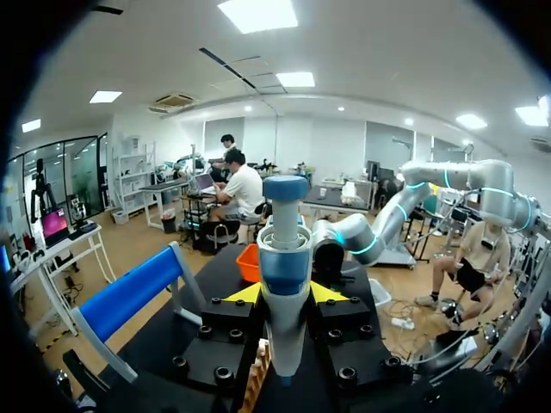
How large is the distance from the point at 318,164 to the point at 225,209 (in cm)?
361.6

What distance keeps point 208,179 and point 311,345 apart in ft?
8.023

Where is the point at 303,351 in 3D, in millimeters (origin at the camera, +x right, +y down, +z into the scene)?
(50, 353, 376)

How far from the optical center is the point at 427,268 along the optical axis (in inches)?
74.78

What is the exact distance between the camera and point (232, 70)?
2092 mm

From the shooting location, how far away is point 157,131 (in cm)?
388.7

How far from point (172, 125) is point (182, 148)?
891mm

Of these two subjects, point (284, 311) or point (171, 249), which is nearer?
point (284, 311)

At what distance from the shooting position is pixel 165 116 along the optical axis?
3.775 meters

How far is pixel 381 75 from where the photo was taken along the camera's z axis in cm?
179.7

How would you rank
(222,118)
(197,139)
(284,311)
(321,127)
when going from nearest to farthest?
(284,311) < (321,127) < (222,118) < (197,139)

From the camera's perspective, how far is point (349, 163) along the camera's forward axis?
485.7 cm

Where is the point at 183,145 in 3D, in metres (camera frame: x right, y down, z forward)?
(-3.331, -2.309, 5.095)

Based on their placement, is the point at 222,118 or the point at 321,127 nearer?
the point at 321,127

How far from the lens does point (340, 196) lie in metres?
2.252

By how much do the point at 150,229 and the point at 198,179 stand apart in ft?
5.225

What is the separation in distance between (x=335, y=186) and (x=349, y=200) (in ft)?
5.169

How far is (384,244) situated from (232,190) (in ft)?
5.681

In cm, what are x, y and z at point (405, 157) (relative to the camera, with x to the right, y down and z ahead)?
(367.9, -177.9, 448.9)

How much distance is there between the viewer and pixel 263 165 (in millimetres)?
4516

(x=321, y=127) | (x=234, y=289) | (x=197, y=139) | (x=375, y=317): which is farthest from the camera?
(x=197, y=139)

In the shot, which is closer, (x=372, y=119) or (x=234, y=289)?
(x=234, y=289)

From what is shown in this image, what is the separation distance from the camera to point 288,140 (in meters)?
4.980
